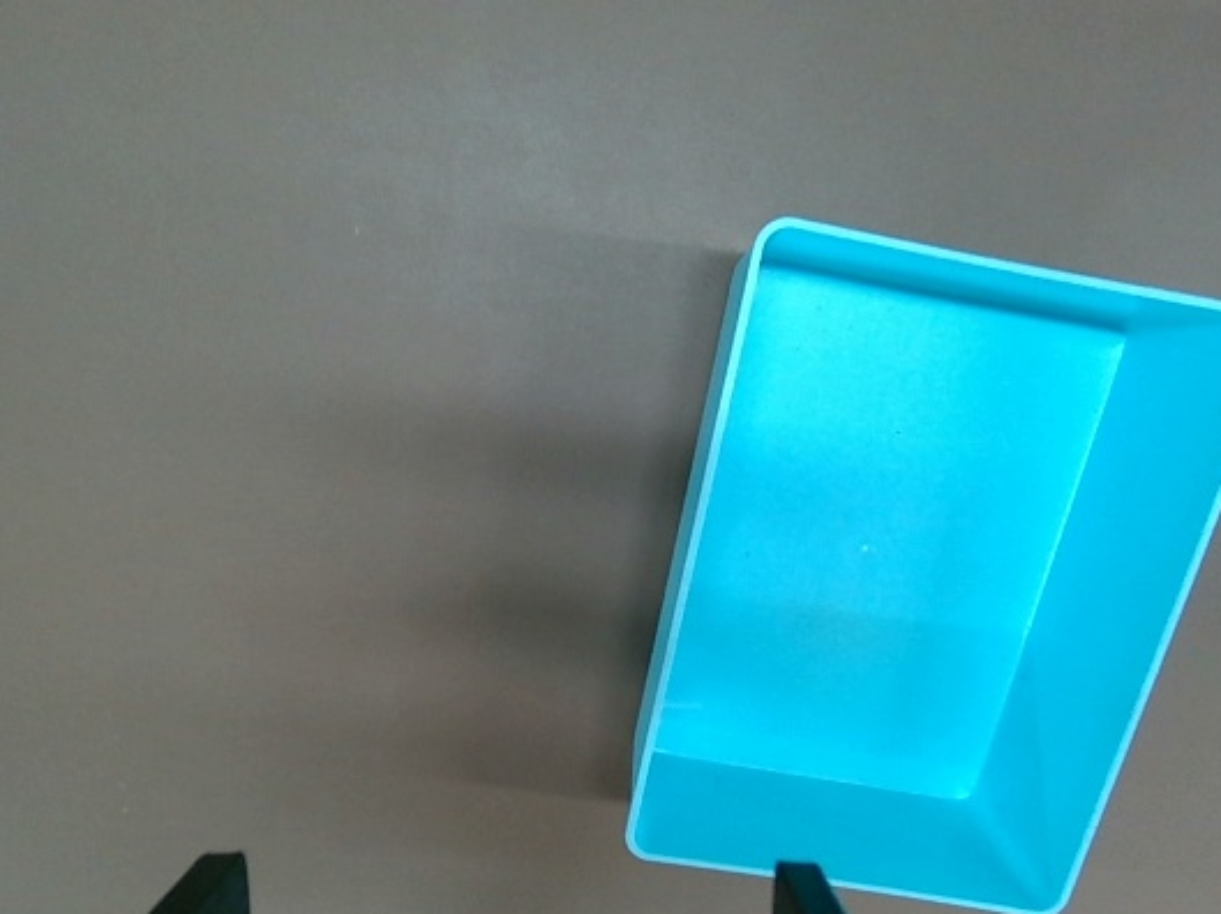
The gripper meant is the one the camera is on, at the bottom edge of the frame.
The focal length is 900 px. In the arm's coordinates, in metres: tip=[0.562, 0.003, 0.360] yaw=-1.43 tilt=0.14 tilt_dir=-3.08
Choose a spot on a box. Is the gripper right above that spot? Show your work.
Box: at (1152, 601)
Spot straight below the gripper: (558, 503)
Offset right in the image ≈ 0.297 m
Offset up in the image ≈ -0.037 m
Image right, in the arm's axes = (cos(yaw), sin(yaw)) = (cos(-1.43), sin(-1.43)) = (0.140, -0.990)
Image up, in the arm's axes = (-sin(yaw), cos(yaw)) = (0.990, 0.140)
Move = offset right × image right + offset up × image up = 0.297 × (0.140, -0.990) + (-0.037) × (0.990, 0.140) = (0.005, -0.299) m
Goal = tip + move = (0.562, 0.003) + (0.005, -0.299) = (0.567, -0.296) m
Length of the move = √(0.005² + (-0.299)²) = 0.299 m
Lined up (within 0.02 m)? 0.299 ≥ 0.02, so no
